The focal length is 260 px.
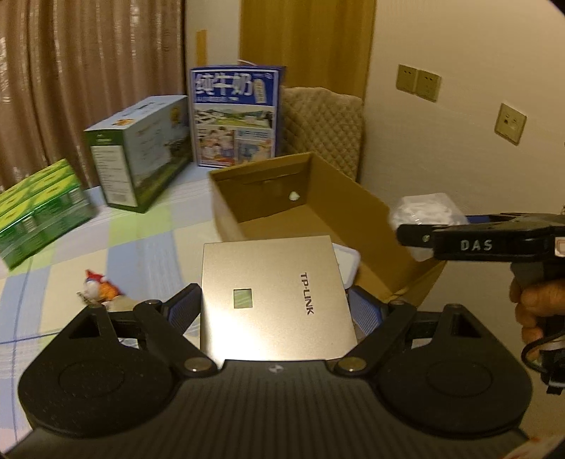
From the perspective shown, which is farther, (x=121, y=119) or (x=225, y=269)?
(x=121, y=119)

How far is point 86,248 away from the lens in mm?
445

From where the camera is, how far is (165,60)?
1.162 meters

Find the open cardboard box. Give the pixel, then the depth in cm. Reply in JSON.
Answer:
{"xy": [268, 207], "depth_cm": 53.6}

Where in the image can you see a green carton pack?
[38,208]

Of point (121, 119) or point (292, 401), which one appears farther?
point (121, 119)

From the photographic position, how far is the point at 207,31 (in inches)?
30.66

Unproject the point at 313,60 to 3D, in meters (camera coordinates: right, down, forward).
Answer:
(0.120, -0.512, 0.708)

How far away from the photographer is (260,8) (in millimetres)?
536

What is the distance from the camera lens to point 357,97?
32.67 inches

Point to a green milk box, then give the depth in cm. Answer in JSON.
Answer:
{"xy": [141, 151], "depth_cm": 48.9}

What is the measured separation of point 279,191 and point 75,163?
1334mm

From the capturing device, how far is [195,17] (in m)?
0.863

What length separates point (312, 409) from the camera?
45 millimetres

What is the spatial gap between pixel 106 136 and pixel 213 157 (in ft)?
1.017

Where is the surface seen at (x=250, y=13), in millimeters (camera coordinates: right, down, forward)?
(-68, -560, 538)

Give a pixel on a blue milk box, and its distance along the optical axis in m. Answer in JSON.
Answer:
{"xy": [236, 117], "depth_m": 0.603}

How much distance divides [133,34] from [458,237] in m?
1.502

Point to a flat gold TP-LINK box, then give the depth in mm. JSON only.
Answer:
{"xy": [272, 293], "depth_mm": 143}

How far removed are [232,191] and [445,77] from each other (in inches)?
27.85

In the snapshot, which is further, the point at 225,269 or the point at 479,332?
the point at 225,269

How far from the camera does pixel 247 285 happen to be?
146 mm

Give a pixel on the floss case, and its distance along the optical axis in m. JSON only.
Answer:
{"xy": [427, 209], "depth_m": 0.211}
